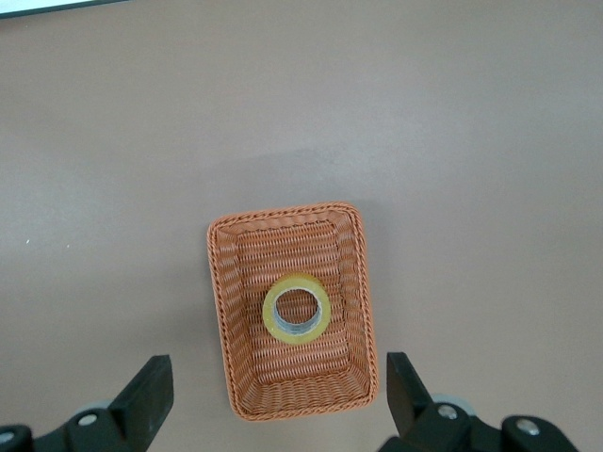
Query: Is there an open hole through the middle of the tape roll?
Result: Yes, the roll has an open hole in its centre.
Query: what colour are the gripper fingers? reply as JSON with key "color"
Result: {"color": "black"}
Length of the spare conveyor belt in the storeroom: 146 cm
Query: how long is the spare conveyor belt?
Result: 146 cm
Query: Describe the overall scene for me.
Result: A rectangular woven basket sits on a plain, slightly glossy grey surface with a roll of yellowish tape lying inside it. Two black gripper fingers reach in from the bottom corners. The rest of the surface is mostly empty.
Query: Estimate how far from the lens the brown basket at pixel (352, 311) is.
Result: 62.2 centimeters.
